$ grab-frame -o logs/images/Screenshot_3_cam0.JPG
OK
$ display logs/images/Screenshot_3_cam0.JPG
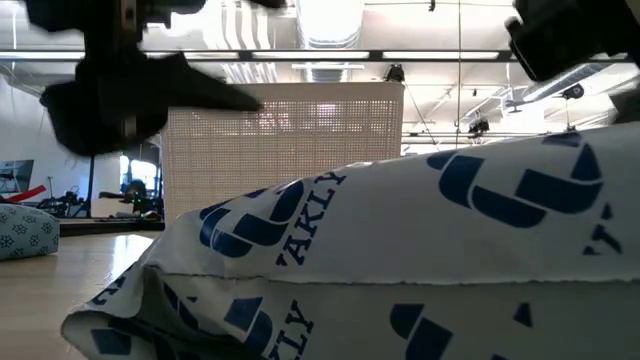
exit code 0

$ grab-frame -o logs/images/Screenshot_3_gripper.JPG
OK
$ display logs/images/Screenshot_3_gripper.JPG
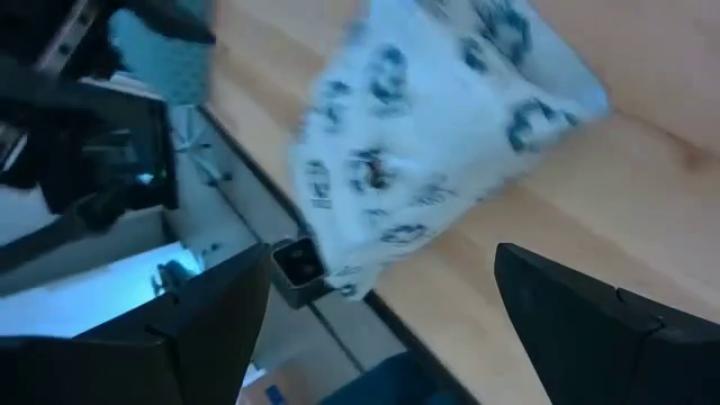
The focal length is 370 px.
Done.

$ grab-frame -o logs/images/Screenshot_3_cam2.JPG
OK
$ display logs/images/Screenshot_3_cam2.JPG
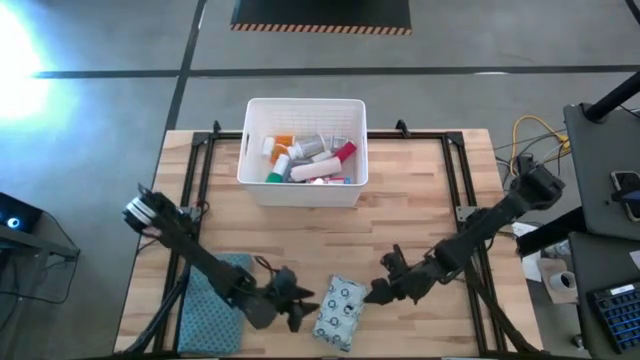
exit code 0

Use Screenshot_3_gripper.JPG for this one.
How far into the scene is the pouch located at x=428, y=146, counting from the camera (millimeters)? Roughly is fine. ~142 mm.
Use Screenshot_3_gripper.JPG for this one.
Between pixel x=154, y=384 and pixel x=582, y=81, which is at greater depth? Pixel x=582, y=81.
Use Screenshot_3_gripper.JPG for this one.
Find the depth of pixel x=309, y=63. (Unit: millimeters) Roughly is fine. ~265 mm.
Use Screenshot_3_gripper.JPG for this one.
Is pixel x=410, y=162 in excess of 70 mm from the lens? Yes.
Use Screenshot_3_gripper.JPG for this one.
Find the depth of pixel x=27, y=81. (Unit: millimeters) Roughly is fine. ~173 mm.
